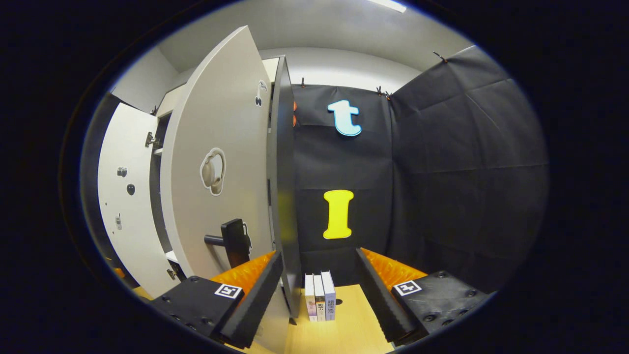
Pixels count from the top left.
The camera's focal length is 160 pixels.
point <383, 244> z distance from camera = 848 millimeters
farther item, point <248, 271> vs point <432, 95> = point <432, 95>
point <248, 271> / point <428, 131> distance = 884 millimeters
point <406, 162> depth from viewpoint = 769 millimeters
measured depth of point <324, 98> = 881 millimeters
